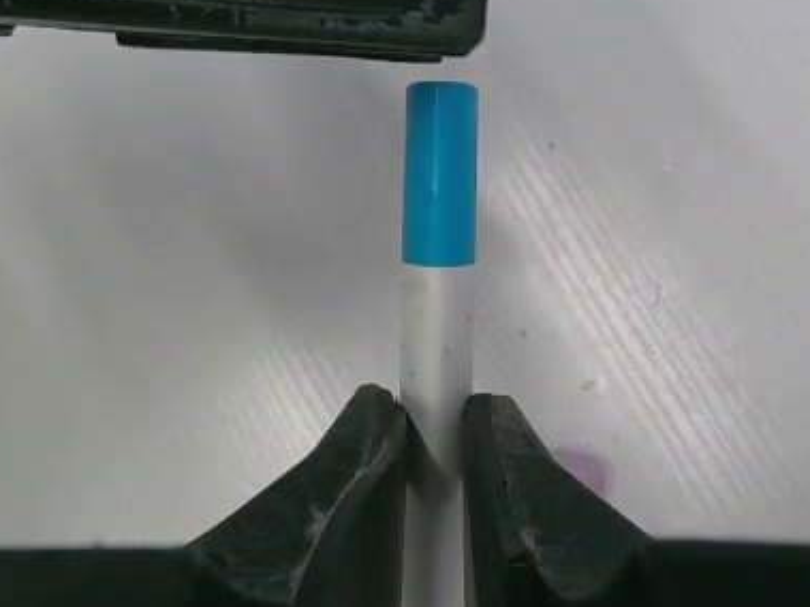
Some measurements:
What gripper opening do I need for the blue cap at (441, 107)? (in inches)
0.5 in

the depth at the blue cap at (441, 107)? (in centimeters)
13.4 cm

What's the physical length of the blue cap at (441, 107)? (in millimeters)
29 mm

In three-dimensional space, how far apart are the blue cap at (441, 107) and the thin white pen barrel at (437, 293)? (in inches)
1.2 in

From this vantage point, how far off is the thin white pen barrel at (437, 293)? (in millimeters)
137 mm

